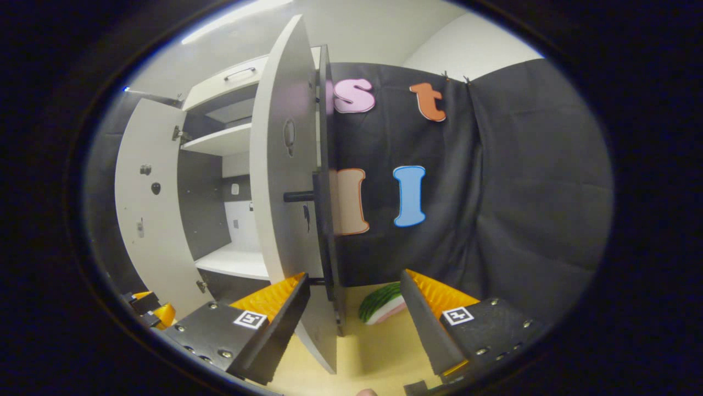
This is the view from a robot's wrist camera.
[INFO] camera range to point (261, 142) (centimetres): 11
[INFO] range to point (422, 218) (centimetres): 78
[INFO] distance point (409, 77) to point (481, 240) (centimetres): 105
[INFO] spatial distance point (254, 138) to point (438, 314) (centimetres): 18
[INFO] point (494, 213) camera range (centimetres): 66
